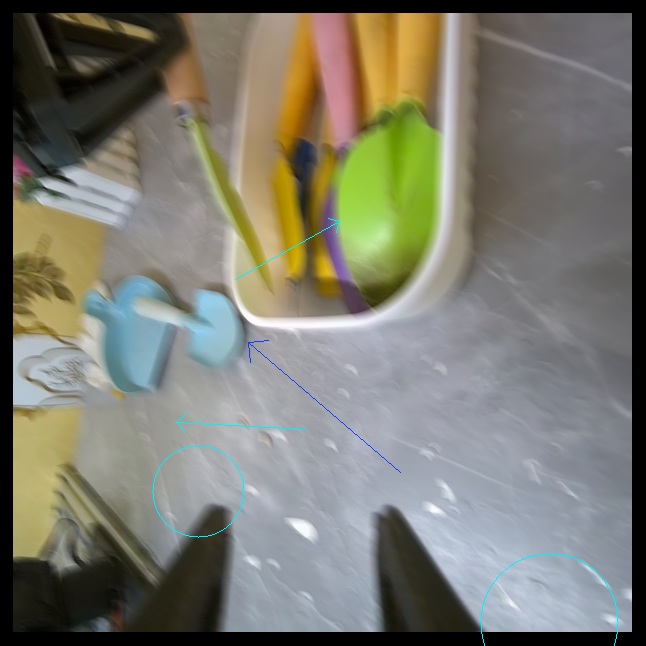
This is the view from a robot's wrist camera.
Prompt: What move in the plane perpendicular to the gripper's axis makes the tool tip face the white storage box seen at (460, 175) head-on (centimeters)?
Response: Just 8.0 cm right and 7.3 cm up.

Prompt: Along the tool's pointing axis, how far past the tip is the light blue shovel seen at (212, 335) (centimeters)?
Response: Looks like 27.4 cm.

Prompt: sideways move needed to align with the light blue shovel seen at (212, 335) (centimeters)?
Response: About 9.2 cm left.

